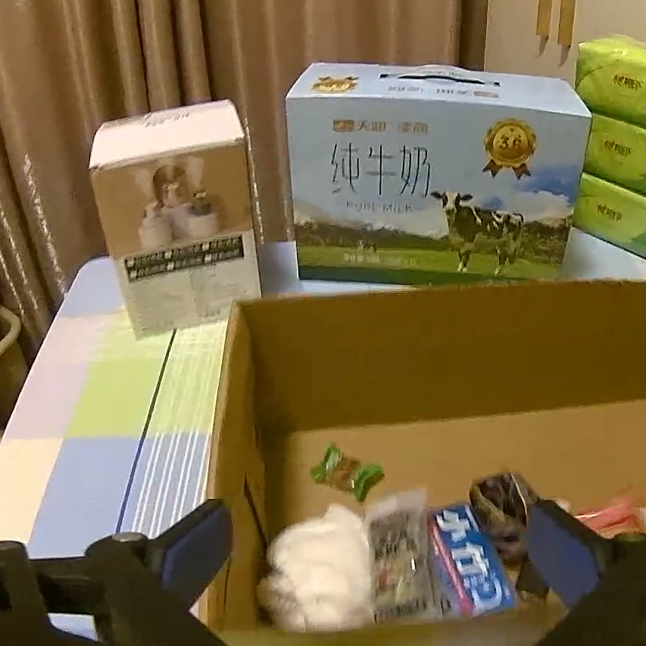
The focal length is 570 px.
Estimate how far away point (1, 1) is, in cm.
90.0
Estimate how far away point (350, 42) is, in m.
1.204
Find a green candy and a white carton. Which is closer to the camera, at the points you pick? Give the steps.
Green candy: pixel (345, 471), depth ≈ 40.8 cm
White carton: pixel (174, 223), depth ≈ 45.8 cm
Depths: 40.8 < 45.8
Closer: green candy
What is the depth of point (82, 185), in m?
1.340
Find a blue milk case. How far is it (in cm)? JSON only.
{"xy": [433, 181], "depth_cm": 50.6}
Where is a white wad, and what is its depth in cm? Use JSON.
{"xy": [323, 576], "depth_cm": 30.0}
